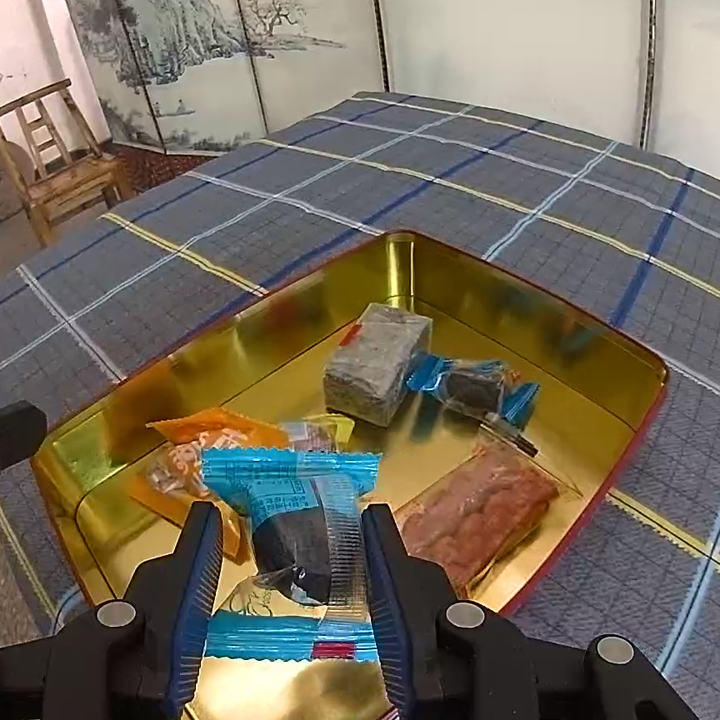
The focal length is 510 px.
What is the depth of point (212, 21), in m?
1.12
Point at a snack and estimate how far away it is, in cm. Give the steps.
Position in the image: (366, 373)
Endpoints: (338, 345), (406, 376)
Size in pixels = √((406 - 338)² + (376 - 345)²) = 75 px
Physical size ≈ 3.7 cm
Depth = focal length · physical size / size in pixels = 510 · 3.7 / 75 = 25.2 cm
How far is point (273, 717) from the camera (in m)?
0.16
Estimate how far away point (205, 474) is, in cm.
12.0
